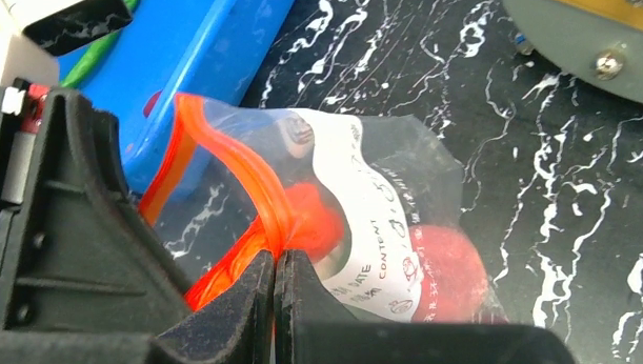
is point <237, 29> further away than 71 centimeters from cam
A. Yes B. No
B. No
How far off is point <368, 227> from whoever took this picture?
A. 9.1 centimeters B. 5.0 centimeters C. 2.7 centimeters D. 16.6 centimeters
D. 16.6 centimeters
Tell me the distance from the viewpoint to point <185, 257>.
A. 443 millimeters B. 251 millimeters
A. 443 millimeters
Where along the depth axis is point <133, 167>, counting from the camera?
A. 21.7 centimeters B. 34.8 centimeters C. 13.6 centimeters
B. 34.8 centimeters
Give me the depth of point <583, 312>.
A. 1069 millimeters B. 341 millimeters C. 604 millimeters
B. 341 millimeters
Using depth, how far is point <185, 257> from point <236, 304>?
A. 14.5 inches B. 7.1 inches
A. 14.5 inches
